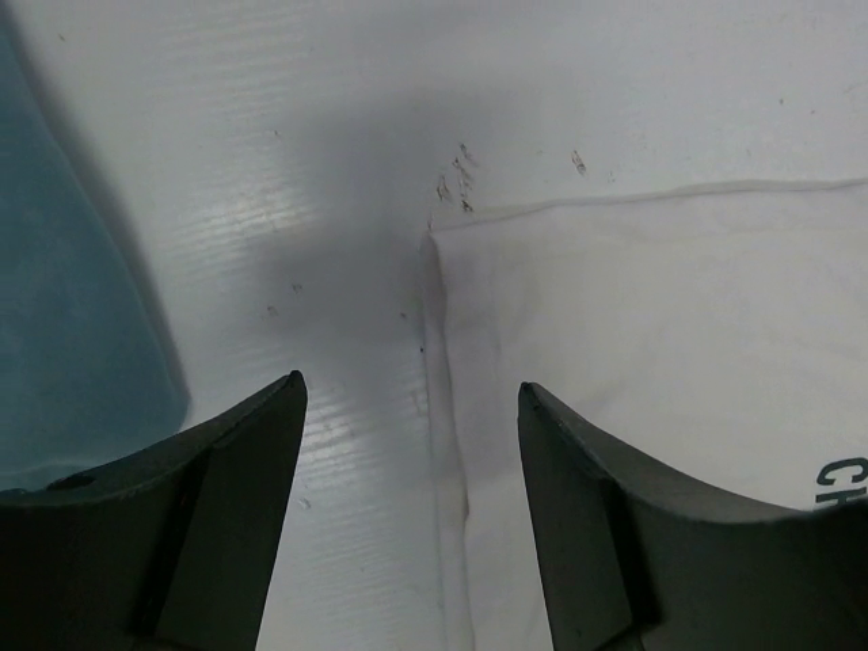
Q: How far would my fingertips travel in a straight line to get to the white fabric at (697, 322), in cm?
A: ~14.5 centimetres.
